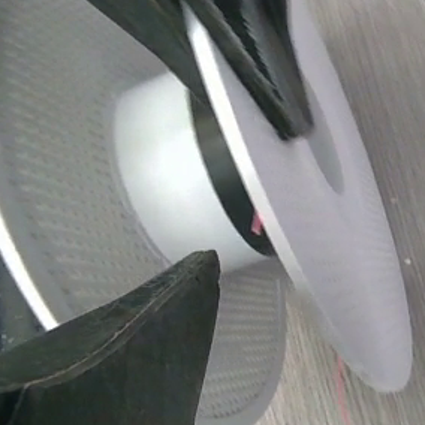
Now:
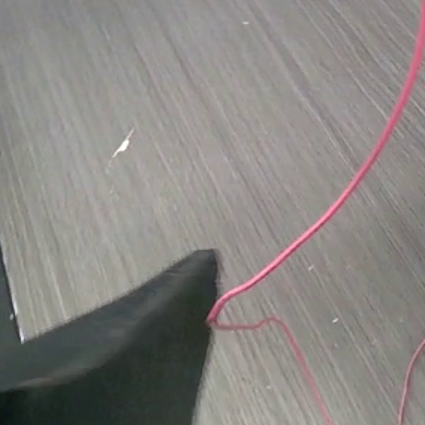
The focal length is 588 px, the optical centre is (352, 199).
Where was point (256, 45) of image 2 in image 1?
out of view
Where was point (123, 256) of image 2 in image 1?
hidden
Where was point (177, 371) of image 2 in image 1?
on the gripper
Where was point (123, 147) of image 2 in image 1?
hidden
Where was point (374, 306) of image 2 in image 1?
out of view
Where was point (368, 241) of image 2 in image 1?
out of view
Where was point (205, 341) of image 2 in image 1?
on the gripper
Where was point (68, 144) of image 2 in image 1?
out of view
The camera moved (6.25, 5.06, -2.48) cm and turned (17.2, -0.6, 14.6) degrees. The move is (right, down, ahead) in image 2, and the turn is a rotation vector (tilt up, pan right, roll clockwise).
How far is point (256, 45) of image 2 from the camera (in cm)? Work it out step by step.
Same point in image 1: out of view, so can't triangulate
Estimated depth ≈ 42.3 cm
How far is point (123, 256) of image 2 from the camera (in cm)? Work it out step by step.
Same point in image 1: hidden, so can't triangulate
Estimated depth ≈ 36.4 cm
